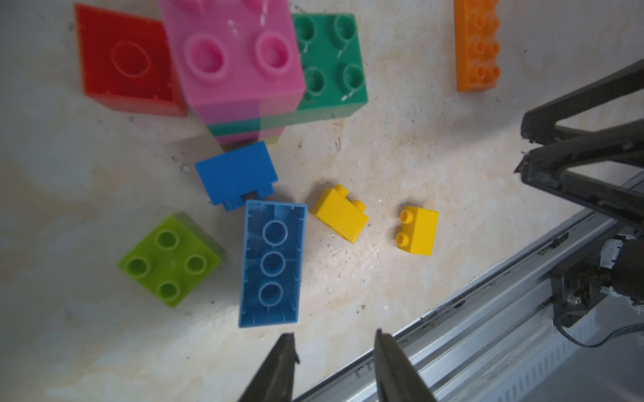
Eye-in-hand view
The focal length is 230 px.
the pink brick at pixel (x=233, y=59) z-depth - 2.3 in.
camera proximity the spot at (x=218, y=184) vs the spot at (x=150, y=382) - The spot at (x=218, y=184).
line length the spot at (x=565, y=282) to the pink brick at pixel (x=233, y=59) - 13.6 in.
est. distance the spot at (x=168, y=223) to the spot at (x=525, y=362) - 13.6 in.
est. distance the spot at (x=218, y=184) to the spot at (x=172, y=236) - 1.3 in.
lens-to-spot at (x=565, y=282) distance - 9.4 in.
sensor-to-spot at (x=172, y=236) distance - 4.1 in.
